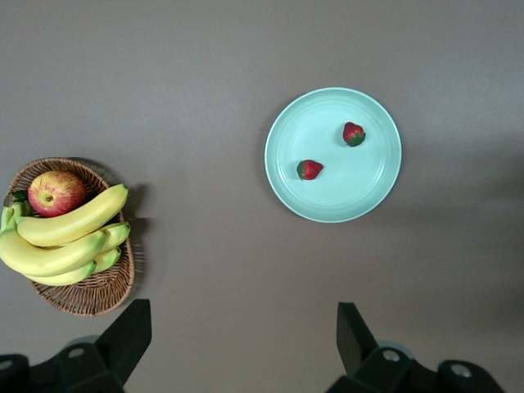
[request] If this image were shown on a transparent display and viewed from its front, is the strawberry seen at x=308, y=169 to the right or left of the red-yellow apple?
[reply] right
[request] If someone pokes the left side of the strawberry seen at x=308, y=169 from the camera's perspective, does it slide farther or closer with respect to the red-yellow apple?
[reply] farther
